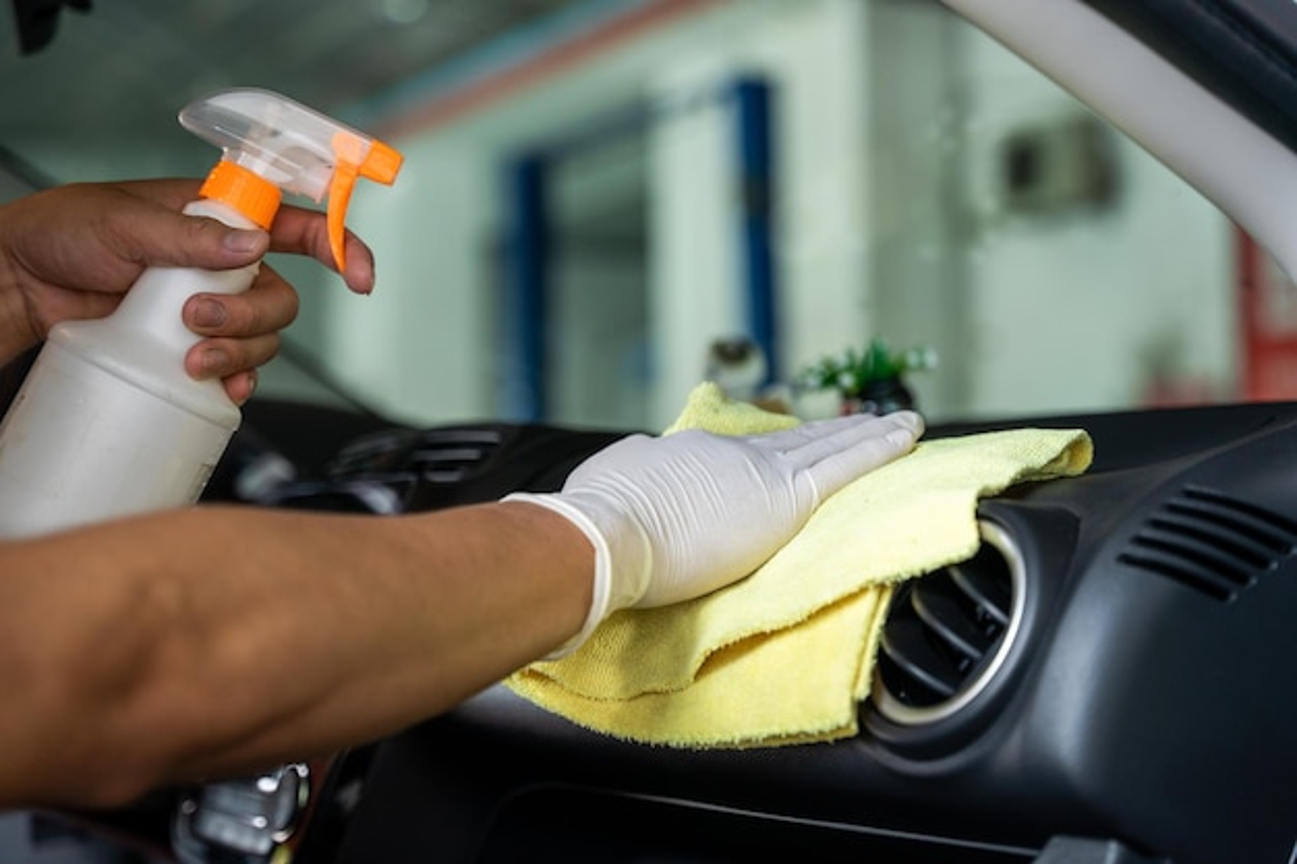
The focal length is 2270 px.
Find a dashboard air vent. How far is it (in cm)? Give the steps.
Location: (949, 632)
Endpoints: (891, 720), (1012, 539)
Size in pixels = sqrt((1012 - 891)**2 + (720 - 539)**2) = 218 px
Actual size ~ 10.0 cm
Depth = focal length * actual size / size in pixels = 2270 * 10.0 / 218 = 104.1 cm
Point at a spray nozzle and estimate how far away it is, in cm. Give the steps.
Location: (284, 156)
Endpoints: (181, 121), (390, 183)
Size in pixels = sqrt((390 - 181)**2 + (183 - 121)**2) = 218 px
Actual size ~ 11.2 cm
Depth = focal length * actual size / size in pixels = 2270 * 11.2 / 218 = 116.6 cm
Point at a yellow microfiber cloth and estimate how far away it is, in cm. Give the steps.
Location: (794, 599)
Endpoints: (591, 728), (1076, 429)
Size in pixels = sqrt((1076 - 591)**2 + (728 - 429)**2) = 570 px
Actual size ~ 26.8 cm
Depth = focal length * actual size / size in pixels = 2270 * 26.8 / 570 = 106.7 cm
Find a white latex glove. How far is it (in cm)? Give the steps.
Location: (709, 502)
Endpoints: (593, 543), (920, 423)
Size in pixels = sqrt((920 - 593)**2 + (543 - 423)**2) = 348 px
Actual size ~ 16.8 cm
Depth = focal length * actual size / size in pixels = 2270 * 16.8 / 348 = 109.6 cm
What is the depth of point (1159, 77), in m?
1.102
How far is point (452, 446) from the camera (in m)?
1.510
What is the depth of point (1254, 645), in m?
1.011
